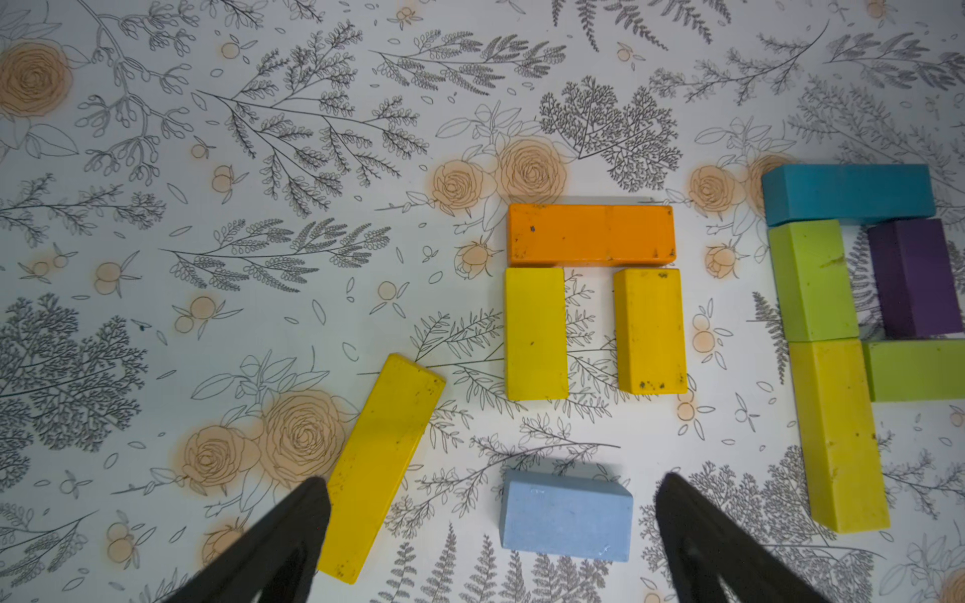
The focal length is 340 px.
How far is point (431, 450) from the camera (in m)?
0.170
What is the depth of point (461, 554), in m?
0.167
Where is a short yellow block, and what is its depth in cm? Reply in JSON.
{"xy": [651, 350], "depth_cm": 17.0}
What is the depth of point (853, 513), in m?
0.168
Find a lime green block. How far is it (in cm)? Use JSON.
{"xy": [819, 315], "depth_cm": 17.8}
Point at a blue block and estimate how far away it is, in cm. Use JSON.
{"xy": [564, 516], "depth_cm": 15.9}
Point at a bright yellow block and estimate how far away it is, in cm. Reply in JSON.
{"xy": [403, 398], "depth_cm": 15.8}
